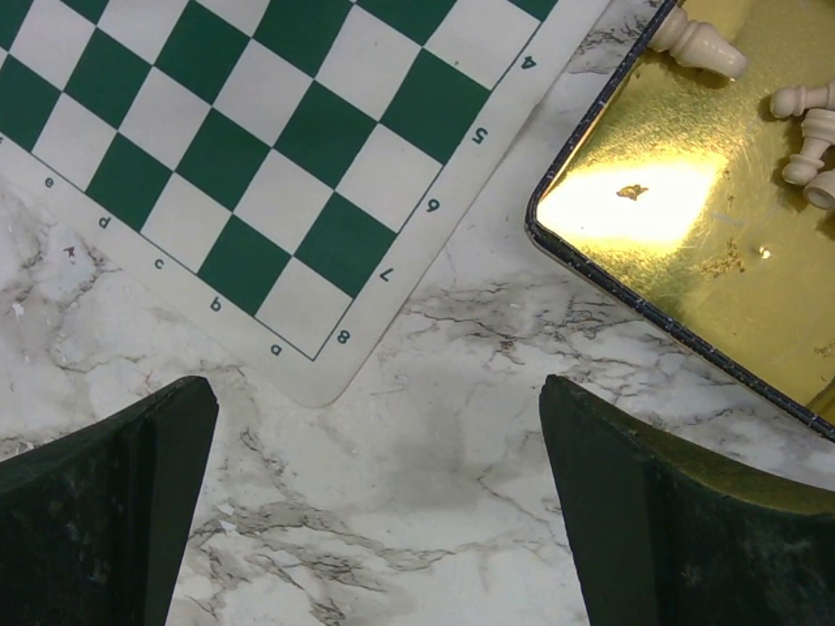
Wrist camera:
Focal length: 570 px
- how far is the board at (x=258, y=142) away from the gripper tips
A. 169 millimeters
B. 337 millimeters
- A.
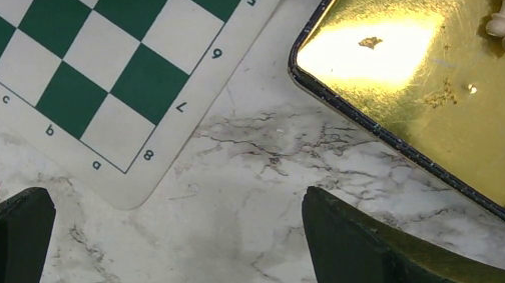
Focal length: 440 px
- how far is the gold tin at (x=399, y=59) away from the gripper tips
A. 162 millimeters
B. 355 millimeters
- A.
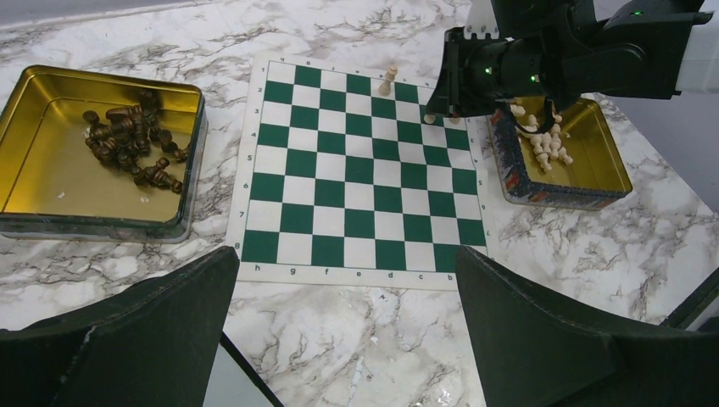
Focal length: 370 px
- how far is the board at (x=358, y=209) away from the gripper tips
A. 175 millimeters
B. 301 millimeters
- B.
